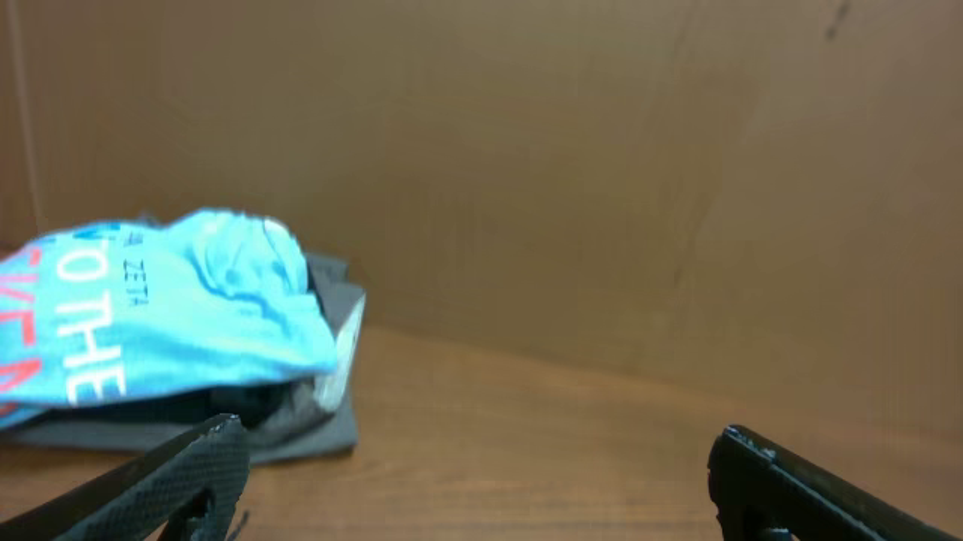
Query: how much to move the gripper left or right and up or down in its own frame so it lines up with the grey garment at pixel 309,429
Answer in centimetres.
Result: It's 15.1 cm to the left and 23.5 cm down in the gripper's frame.
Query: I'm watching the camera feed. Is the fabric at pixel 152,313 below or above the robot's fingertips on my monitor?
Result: In the 2D image, the fabric at pixel 152,313 is above the robot's fingertips.
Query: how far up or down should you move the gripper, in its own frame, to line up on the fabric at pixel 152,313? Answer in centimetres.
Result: For the arm to point straight at the fabric at pixel 152,313, its up/down shift in gripper coordinates is 12.3 cm down.
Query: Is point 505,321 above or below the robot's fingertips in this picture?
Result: In the picture, point 505,321 is above the robot's fingertips.
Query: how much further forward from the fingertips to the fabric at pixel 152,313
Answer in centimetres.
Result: Something like 25.3 cm.
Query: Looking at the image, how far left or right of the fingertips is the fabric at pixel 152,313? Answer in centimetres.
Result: It comes to 25.8 cm to the left.
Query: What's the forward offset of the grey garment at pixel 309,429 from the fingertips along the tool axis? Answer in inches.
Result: Roughly 9.7 in.
